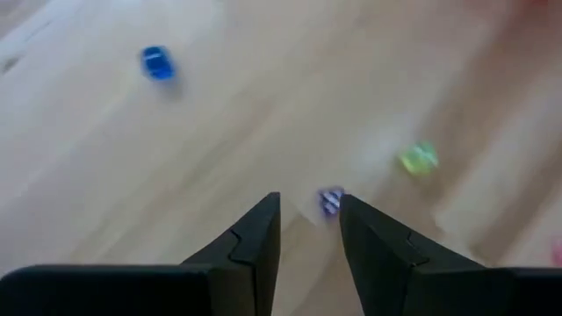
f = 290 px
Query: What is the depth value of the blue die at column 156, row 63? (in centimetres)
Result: 17.0 centimetres.
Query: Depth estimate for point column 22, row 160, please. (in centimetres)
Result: 16.6 centimetres.
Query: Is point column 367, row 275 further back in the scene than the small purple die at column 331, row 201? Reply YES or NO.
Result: NO.
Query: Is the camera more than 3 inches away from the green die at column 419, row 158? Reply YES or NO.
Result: YES.
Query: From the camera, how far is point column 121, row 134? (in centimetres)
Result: 17.0 centimetres.
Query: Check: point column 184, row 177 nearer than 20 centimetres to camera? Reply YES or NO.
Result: YES.
